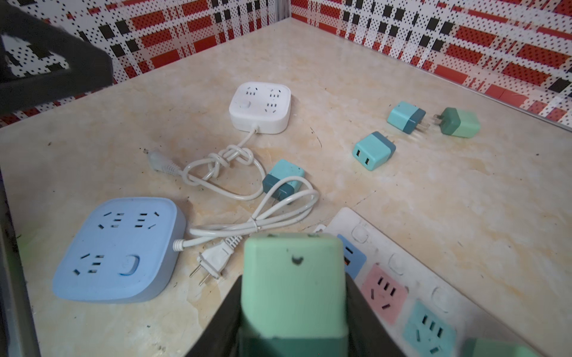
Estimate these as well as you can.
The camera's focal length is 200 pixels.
Check whether the green plug at (459, 122) measures more than 60mm from side to side.
Answer: no
Determine whether the teal plug at (374, 150) is wider than 110mm.
Answer: no
how far apart the teal plug at (374, 150) and the green plug at (459, 122)
(Unit: millimetres)
Answer: about 164mm
Is the teal plug at (374, 150) nearer the camera than the power strip at (116, 267), or is it the reverse?
Answer: the power strip
